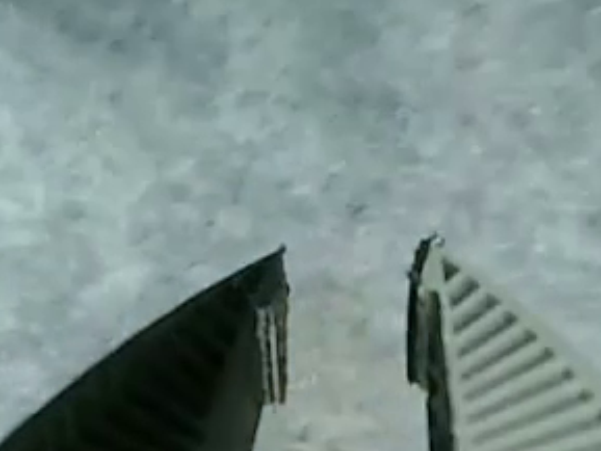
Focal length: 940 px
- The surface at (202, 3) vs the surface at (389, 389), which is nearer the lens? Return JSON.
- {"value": "surface at (202, 3)"}
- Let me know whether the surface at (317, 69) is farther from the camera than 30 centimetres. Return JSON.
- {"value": false}
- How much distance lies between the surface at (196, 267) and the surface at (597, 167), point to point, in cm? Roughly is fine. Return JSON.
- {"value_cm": 6}
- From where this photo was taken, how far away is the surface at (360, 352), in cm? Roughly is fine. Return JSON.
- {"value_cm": 15}
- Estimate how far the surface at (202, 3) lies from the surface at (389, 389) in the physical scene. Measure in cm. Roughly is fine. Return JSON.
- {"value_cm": 7}
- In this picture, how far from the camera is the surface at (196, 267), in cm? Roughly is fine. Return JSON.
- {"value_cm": 14}
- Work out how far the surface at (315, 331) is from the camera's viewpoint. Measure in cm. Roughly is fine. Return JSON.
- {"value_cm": 15}
